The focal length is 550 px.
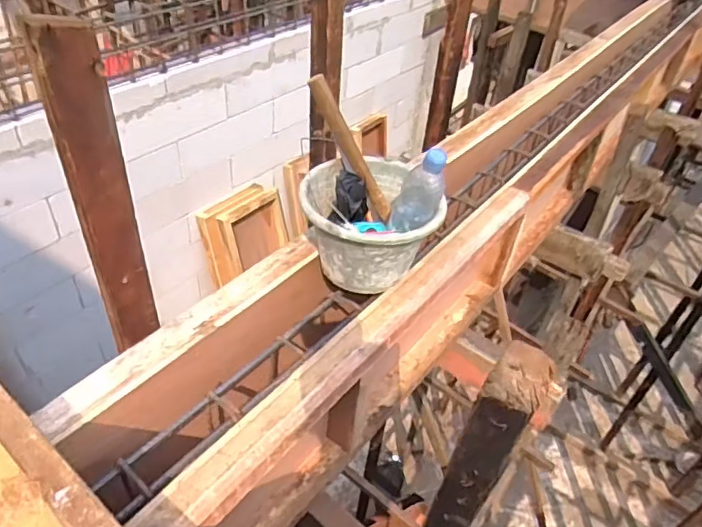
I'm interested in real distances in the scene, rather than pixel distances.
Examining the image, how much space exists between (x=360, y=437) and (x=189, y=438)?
313mm

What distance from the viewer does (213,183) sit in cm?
270.8

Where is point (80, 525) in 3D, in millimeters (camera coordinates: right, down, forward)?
(-272, 263, 553)

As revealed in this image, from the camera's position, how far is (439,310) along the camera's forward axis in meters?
1.323

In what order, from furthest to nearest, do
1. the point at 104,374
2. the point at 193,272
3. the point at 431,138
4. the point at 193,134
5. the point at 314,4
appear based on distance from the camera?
the point at 193,272, the point at 193,134, the point at 431,138, the point at 314,4, the point at 104,374

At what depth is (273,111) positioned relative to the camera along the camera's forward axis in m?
2.796

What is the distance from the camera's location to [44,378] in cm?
234.0

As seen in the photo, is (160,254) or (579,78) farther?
(160,254)

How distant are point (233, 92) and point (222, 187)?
47.0 cm

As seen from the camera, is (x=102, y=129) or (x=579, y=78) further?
(x=579, y=78)

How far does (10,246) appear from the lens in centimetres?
200.6

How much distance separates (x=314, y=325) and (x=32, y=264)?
151.0cm

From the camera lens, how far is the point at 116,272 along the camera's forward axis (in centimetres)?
90.8

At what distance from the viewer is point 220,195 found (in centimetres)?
277.5

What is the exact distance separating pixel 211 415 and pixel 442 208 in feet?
1.693

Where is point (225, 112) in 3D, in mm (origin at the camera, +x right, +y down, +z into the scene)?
(-591, -708, 2580)

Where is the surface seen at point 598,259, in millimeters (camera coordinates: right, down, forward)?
(772, -12, 1712)

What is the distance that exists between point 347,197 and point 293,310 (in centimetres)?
30.0

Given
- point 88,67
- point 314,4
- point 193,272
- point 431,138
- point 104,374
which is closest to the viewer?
point 88,67

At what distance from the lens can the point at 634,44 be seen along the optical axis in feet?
7.871

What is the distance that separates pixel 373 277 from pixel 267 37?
6.656 ft

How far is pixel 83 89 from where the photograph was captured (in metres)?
0.712

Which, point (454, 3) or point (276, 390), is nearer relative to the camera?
point (276, 390)
